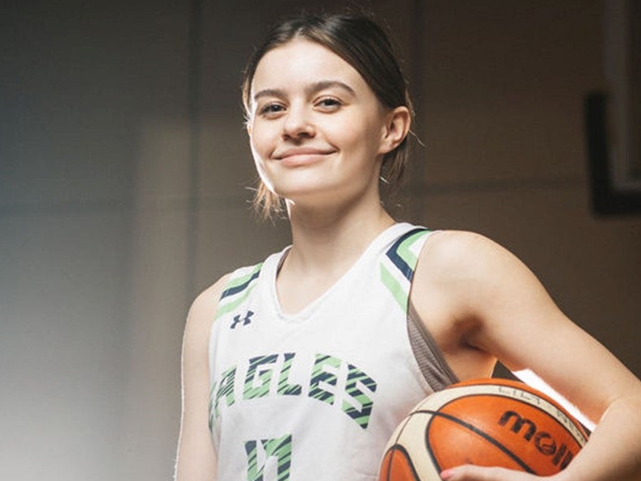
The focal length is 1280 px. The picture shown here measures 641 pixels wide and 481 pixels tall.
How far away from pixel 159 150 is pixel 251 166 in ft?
1.48

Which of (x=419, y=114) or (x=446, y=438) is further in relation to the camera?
(x=419, y=114)

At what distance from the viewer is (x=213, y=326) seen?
176 cm

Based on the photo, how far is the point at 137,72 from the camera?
6018 mm

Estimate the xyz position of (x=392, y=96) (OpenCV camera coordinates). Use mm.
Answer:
(98, -196, 1742)

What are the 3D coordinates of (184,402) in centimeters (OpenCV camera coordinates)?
(-19, 23, 182)

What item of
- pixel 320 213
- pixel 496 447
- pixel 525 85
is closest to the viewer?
pixel 496 447

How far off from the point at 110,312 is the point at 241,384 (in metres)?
4.29

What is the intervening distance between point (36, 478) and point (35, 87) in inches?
71.8

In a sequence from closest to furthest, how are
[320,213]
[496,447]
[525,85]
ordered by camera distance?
1. [496,447]
2. [320,213]
3. [525,85]

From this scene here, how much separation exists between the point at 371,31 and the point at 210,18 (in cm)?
431

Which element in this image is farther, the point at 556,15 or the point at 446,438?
the point at 556,15

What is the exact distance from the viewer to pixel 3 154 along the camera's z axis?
6.16m

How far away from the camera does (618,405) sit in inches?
57.4

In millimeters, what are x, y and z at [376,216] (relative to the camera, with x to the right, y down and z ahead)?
(75, -33, 1728)

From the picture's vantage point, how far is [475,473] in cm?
136

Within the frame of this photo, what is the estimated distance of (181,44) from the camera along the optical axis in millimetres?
5978

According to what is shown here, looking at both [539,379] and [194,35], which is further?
[194,35]

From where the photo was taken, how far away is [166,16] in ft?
19.8

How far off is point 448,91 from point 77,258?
1.85 meters

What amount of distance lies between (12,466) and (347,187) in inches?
178

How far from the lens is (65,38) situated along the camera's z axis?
243 inches

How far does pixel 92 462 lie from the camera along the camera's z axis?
5.72 meters
